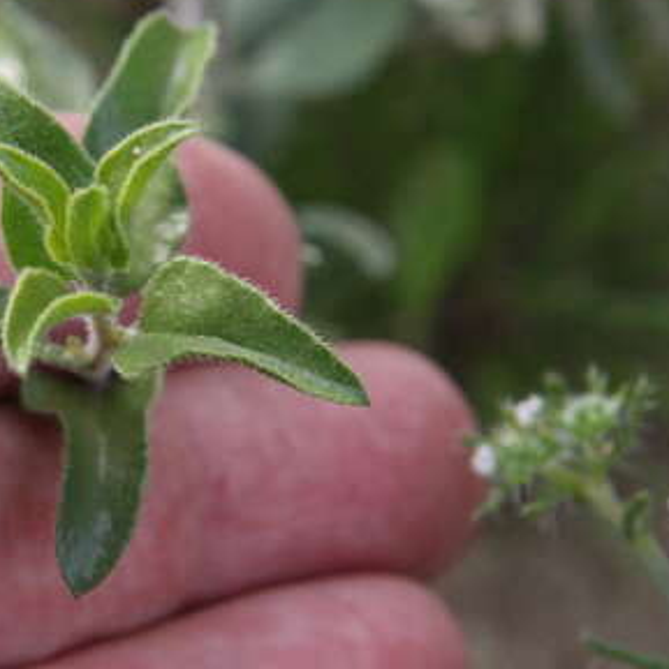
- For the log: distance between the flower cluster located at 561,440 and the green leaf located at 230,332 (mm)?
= 35
